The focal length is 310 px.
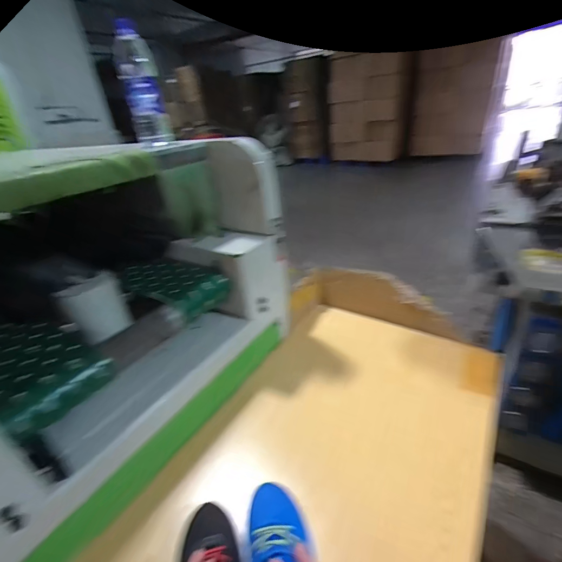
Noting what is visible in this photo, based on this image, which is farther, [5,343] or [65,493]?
[5,343]

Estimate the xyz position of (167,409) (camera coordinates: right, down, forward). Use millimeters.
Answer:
(-198, 224, 546)

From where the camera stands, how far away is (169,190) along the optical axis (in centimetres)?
65.8

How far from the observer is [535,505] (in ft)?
3.759

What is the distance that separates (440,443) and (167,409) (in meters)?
0.486

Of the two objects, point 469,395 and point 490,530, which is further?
point 490,530

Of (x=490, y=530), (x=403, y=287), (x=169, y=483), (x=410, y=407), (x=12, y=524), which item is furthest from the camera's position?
(x=490, y=530)

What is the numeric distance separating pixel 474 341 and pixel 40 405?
201.2 centimetres

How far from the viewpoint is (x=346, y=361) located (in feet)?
2.561

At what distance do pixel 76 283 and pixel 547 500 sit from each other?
5.387 ft

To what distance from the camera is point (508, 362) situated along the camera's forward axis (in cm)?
109.6

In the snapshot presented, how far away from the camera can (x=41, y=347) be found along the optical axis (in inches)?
19.73

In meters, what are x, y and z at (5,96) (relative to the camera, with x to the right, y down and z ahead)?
(-1.299, -0.870, 1.479)

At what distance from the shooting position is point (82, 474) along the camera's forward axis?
0.440 m

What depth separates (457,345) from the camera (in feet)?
2.476

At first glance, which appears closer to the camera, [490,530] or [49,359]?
[49,359]

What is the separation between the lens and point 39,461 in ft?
1.461

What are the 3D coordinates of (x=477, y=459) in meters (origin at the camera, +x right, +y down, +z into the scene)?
(0.322, 0.293, 0.515)

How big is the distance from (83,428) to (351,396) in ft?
1.666

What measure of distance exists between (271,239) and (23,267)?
559 mm

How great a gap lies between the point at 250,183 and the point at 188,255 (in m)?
0.235

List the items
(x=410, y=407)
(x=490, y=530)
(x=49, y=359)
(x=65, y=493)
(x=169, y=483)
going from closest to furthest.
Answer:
1. (x=65, y=493)
2. (x=49, y=359)
3. (x=169, y=483)
4. (x=410, y=407)
5. (x=490, y=530)

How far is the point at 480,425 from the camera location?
56.5 cm
